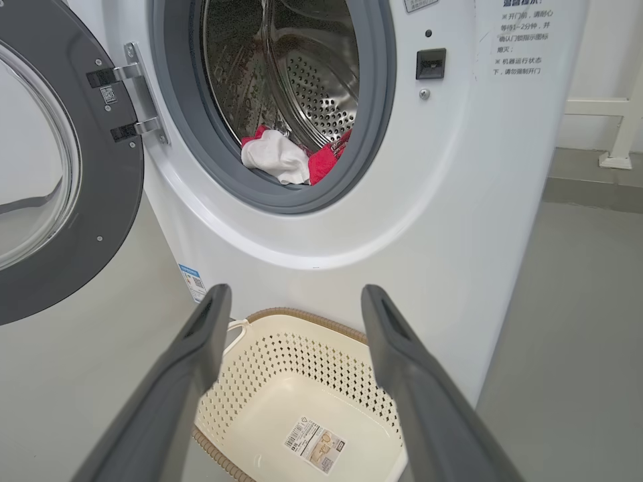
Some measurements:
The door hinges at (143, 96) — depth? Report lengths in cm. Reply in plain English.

The camera depth at the door hinges at (143, 96) is 47.3 cm.

